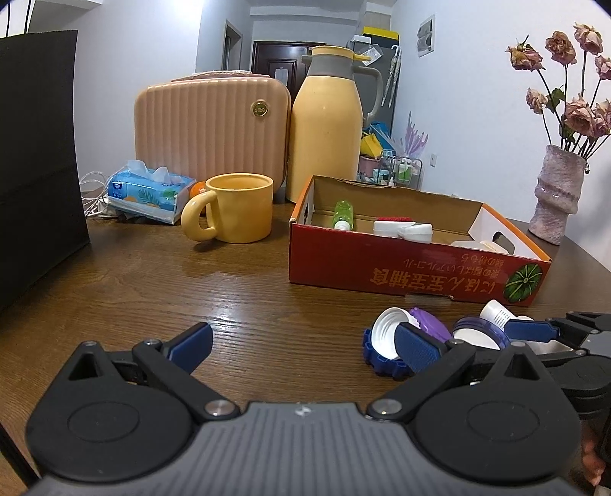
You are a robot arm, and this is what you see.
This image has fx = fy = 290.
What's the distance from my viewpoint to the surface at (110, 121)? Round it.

228 centimetres

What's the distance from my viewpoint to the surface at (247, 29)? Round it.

331 centimetres

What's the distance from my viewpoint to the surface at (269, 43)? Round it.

367 centimetres

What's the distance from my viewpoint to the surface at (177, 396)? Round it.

6 centimetres

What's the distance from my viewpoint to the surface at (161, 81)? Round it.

213 centimetres

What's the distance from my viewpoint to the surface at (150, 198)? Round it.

39 centimetres

